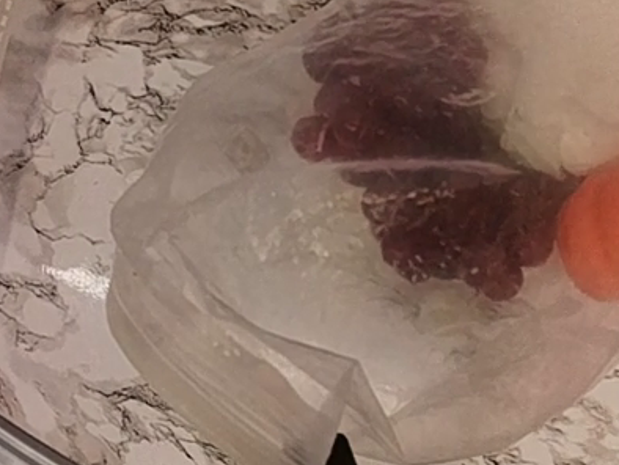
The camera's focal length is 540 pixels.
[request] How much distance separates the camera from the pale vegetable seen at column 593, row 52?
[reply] roughly 24.6 centimeters
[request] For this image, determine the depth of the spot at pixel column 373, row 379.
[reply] roughly 29.2 centimeters
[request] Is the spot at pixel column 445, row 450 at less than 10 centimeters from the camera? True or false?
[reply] false
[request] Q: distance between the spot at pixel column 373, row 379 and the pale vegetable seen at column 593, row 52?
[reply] roughly 21.2 centimeters
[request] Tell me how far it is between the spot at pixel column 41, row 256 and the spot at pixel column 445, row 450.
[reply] roughly 27.1 centimeters
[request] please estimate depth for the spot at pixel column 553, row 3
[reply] roughly 24.6 centimeters
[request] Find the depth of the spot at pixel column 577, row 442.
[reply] roughly 26.9 centimeters
